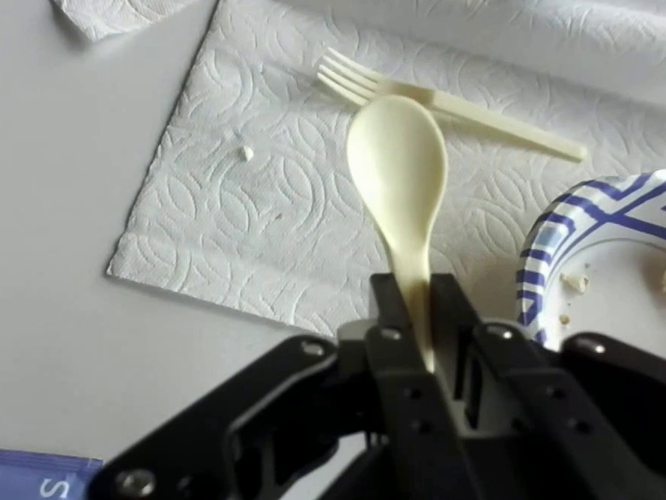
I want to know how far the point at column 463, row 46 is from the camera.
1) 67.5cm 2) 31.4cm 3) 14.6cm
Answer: 2
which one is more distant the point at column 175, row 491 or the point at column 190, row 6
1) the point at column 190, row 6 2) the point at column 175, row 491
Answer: 1
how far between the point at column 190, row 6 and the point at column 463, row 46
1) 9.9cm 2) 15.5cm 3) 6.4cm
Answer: 2
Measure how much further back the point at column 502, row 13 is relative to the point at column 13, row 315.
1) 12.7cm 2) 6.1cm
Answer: 2
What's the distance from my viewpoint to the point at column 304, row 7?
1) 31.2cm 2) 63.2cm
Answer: 1
